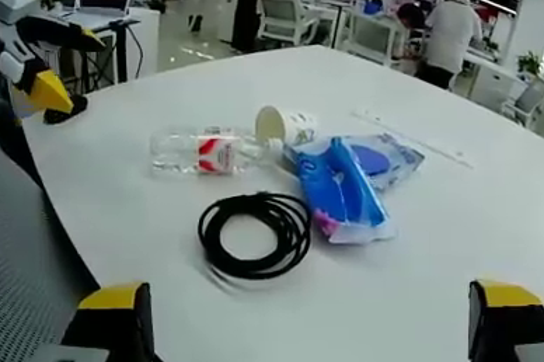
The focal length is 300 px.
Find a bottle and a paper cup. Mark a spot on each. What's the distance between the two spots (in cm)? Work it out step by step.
Bottle: pixel (213, 149), depth ≈ 35.8 cm
Paper cup: pixel (295, 128), depth ≈ 42.6 cm
Gap in the image plane ≈ 10.4 cm
Depth gap = 42.6 - 35.8 = 6.8 cm
Distance = √(gap in the image plane² + depth gap²) = √(10.4² + 6.8²) = 12.4 cm
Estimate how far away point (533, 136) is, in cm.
87.4
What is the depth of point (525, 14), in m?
3.84
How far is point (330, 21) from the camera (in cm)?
347.3
